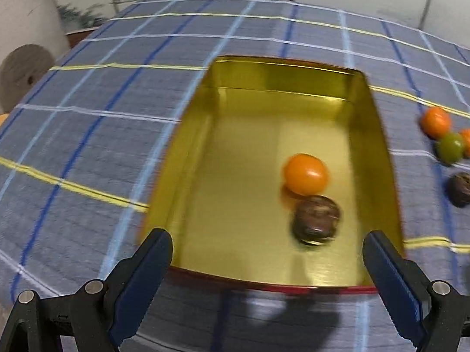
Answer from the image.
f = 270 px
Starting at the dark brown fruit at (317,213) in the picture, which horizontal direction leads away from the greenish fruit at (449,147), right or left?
left
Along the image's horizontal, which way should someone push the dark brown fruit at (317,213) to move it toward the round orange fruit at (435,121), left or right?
right
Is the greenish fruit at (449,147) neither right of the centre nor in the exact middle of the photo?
no
